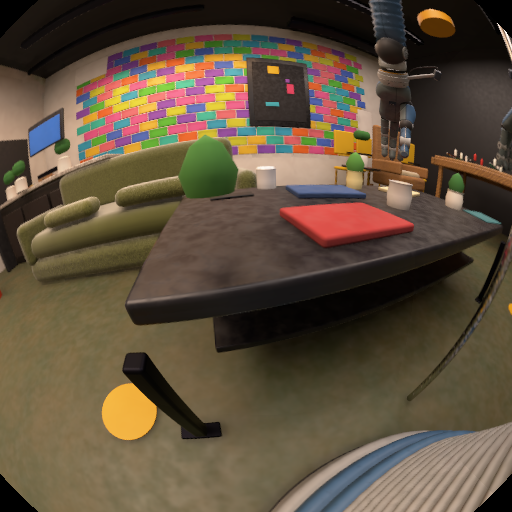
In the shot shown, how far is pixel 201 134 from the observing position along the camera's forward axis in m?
3.089

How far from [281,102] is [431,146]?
3.520 m

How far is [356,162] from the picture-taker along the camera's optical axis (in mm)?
909

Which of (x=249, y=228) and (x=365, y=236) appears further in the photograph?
(x=249, y=228)

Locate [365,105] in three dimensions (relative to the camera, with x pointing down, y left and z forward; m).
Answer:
(-3.511, -2.554, 3.312)

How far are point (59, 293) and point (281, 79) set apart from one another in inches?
177.16

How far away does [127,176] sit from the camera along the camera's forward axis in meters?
1.511

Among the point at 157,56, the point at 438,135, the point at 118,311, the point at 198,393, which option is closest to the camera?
the point at 198,393

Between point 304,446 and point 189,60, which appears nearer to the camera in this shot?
point 304,446

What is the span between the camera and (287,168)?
3.740m

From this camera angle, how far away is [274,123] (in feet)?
10.602

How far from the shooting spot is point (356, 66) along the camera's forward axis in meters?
2.782

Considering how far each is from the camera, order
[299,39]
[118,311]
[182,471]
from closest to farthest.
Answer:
1. [182,471]
2. [118,311]
3. [299,39]

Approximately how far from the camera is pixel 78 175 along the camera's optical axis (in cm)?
134.6

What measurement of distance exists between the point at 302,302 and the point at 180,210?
0.522 metres

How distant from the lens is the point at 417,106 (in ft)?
9.015

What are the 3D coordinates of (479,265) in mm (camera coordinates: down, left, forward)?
(83, -1961, 988)

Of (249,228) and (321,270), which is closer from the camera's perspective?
(321,270)

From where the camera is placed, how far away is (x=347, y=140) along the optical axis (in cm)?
280.5

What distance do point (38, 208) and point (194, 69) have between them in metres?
3.368

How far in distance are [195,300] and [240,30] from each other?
4.834 meters

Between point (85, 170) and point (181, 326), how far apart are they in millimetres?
1858

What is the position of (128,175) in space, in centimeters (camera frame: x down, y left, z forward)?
(-74.3, 117.6, 150.9)
